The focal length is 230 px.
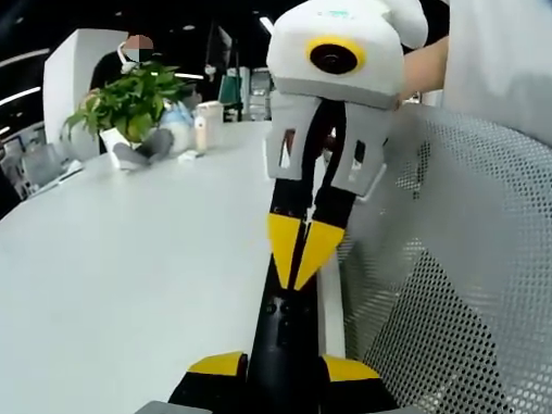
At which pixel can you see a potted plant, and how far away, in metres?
(134,102), 0.490 metres

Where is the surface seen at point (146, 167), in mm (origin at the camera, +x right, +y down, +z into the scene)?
(-340, -113, 532)

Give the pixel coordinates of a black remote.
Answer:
[283,342]

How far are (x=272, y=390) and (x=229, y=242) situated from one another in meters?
0.16

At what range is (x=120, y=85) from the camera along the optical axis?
46.0cm

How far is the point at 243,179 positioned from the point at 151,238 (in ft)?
0.66

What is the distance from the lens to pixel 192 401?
0.184ft

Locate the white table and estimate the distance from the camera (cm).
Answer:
(111, 287), 16.3 cm

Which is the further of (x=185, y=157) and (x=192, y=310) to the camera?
(x=185, y=157)

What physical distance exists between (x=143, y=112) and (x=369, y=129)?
61.5 centimetres

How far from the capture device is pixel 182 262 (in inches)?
7.83

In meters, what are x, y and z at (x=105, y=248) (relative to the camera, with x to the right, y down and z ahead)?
(-0.206, 0.041, 0.218)

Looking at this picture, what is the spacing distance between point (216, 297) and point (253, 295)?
0.03 metres

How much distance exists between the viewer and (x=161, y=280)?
17.5cm

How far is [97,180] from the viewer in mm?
494

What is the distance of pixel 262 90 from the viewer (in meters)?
5.50

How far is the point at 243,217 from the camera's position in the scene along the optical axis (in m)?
0.27

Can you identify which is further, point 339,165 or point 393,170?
point 393,170

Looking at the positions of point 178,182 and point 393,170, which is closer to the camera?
point 393,170

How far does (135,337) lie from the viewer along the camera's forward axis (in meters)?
0.12
